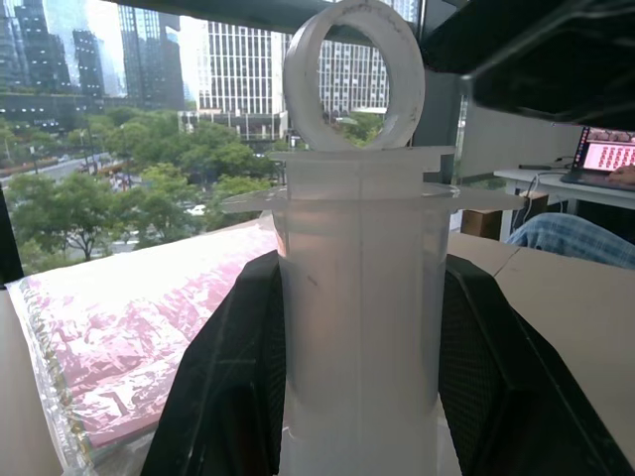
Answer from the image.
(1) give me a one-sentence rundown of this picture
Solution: A black gripper holds a translucent plastic syringe-like tube over a tan tabletop with a pink plastic-wrapped package on it, next to a large window looking out on trees and tall buildings.
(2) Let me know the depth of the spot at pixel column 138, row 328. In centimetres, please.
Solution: roughly 36.1 cm
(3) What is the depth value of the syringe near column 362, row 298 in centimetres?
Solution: roughly 7.8 cm
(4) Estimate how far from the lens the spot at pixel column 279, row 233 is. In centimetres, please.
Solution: roughly 8.3 cm
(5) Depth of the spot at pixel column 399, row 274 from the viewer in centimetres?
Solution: roughly 7.7 cm
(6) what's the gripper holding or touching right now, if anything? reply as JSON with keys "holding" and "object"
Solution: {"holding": true, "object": "translucent white plastic syringe-like tube with a ring on top"}
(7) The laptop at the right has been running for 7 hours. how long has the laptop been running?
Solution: 7 hours
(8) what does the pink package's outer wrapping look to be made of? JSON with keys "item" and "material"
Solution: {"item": "pink package wrapping", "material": "clear plastic film"}
